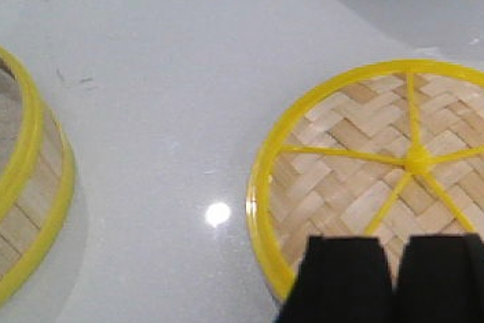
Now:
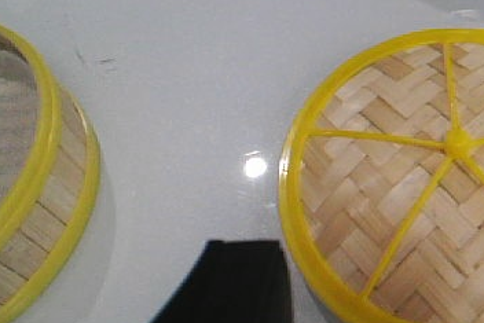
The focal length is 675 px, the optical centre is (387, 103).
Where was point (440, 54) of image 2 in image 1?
[404, 82]
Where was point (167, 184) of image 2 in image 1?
[139, 196]
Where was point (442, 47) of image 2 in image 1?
[405, 76]
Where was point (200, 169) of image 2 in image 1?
[172, 183]
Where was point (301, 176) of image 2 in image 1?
[270, 189]
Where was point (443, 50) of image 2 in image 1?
[406, 78]
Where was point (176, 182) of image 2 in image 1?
[148, 194]
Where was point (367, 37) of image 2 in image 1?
[336, 67]
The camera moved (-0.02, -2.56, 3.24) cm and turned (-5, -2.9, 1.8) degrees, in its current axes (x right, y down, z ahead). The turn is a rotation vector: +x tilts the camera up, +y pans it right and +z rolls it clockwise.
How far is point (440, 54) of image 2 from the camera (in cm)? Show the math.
In image 1: (404, 82)
Lens distortion: small
Without the rotation = (404, 82) rotated by (5, 2.9, -1.8) degrees = (437, 22)
Parallax in y = 22 - 54 = -32 px
Pixels from centre = 22 - 103 = -81 px
Depth = (focal length · move down - pixels from centre · move ahead) / parallax = (675 · (-2.56) - (-81) · 3.24) / (-32) = (-1728 - (-262.44)) / (-32) = -1465.56 / (-32) = 45.8 cm
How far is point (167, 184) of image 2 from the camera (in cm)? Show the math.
In image 1: (139, 196)
Lens distortion: small
Without the rotation = (139, 196) rotated by (5, 2.9, -1.8) degrees = (181, 142)
Parallax in y = 142 - 184 = -42 px
Pixels from centre = 142 - 103 = 39 px
Depth = (focal length · move down - pixels from centre · move ahead) / parallax = (675 · (-2.56) - 39 · 3.24) / (-42) = (-1728 - 126.36) / (-42) = -1854.36 / (-42) = 44.2 cm
